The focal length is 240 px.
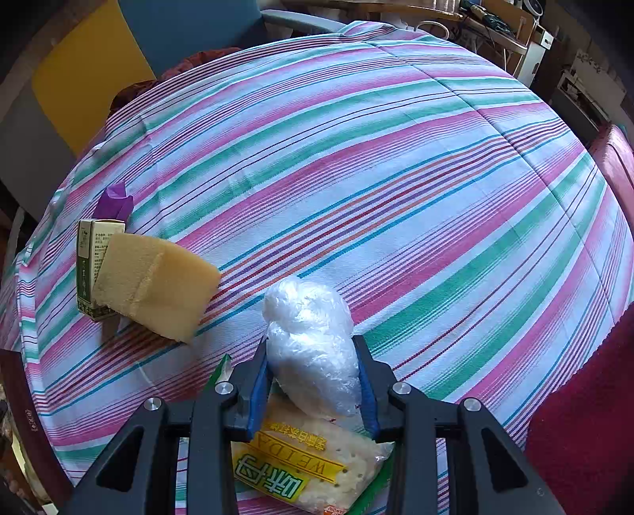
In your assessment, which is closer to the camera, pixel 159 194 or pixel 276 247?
pixel 276 247

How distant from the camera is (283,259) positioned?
155 millimetres

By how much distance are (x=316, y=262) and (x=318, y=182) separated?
63 millimetres

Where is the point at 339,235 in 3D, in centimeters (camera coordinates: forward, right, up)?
(15.5, 1.8, 2.6)

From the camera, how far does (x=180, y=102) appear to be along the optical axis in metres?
0.237

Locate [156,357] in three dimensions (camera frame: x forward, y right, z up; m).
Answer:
(0.146, -0.114, -0.060)

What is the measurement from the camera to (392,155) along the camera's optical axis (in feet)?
0.557

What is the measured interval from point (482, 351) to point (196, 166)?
27.3cm

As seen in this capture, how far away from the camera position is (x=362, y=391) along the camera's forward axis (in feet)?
0.288

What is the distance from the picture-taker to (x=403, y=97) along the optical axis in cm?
19.3

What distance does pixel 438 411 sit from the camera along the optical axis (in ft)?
0.218

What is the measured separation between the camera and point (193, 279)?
12.4 cm

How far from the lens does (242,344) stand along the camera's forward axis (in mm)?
143

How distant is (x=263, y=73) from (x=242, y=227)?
240 millimetres

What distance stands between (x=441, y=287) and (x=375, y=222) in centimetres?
6.0

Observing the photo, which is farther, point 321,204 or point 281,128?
point 281,128

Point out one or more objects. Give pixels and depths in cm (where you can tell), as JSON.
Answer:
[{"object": "green carton", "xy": [92, 261]}, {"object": "purple wrapper", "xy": [115, 200]}, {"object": "yellow sponge block", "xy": [155, 285], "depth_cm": 11.2}, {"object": "striped tablecloth", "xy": [377, 178], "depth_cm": 16.4}]

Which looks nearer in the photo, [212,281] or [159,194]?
[212,281]
